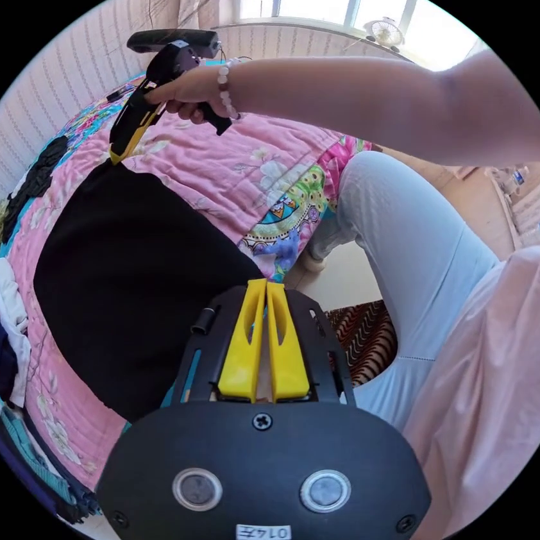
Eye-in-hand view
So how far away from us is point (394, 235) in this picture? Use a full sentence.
The range from the camera to point (394, 235) is 24.0 cm.

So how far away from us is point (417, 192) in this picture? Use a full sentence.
The range from the camera to point (417, 192) is 22.1 cm.

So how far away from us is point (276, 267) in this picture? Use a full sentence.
The range from the camera to point (276, 267) is 29.9 cm.

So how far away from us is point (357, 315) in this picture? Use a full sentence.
The range from the camera to point (357, 315) is 38.3 cm.

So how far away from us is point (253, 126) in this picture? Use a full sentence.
The range from the camera to point (253, 126) is 32.5 cm.

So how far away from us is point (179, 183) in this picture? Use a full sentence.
The range from the camera to point (179, 183) is 26.5 cm.

